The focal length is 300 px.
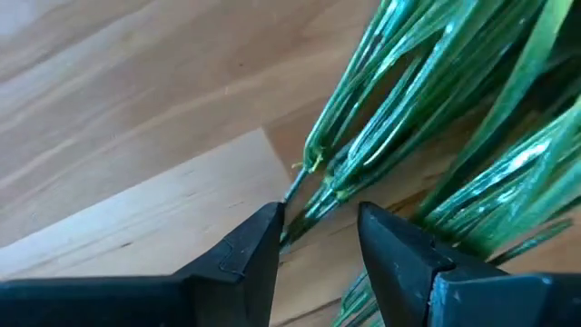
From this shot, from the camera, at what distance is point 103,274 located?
11.6cm

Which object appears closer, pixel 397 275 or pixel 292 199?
pixel 397 275

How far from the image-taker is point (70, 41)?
80 mm

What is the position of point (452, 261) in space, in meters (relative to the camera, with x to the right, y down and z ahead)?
(0.034, 0.021, 0.064)

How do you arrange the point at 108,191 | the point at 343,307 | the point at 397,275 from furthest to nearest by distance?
the point at 343,307, the point at 108,191, the point at 397,275

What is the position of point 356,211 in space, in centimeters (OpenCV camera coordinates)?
(2.2, 1.8, 10.9)

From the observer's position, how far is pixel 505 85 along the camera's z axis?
81mm

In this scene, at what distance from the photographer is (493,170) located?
8.6 cm

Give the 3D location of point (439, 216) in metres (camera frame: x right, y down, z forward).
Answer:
(0.045, 0.017, 0.093)

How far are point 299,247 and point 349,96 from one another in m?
0.062

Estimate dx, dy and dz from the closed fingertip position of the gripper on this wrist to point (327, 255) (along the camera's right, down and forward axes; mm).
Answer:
(2, 19, 10)

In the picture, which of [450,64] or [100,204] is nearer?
[450,64]

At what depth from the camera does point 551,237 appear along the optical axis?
0.405 ft

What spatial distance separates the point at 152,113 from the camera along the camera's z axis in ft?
0.295

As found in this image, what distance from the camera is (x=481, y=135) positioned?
8.6 cm

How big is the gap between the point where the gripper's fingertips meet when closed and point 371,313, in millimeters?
55

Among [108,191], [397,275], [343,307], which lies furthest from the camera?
[343,307]

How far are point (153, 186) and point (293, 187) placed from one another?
0.158ft

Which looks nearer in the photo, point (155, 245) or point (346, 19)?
point (346, 19)

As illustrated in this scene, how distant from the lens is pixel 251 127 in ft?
0.309

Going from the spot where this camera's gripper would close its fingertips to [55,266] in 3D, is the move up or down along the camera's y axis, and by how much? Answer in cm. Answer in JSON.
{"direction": "down", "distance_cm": 2.1}

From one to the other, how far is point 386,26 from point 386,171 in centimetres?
4.2

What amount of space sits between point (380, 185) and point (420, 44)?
0.046m

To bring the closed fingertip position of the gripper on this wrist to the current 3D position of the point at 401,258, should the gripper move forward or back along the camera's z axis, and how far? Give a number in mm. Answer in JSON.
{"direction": "back", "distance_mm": 37}

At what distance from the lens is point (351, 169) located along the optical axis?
91 millimetres

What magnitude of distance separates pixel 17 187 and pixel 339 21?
0.116 m

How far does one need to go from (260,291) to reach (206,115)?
54mm
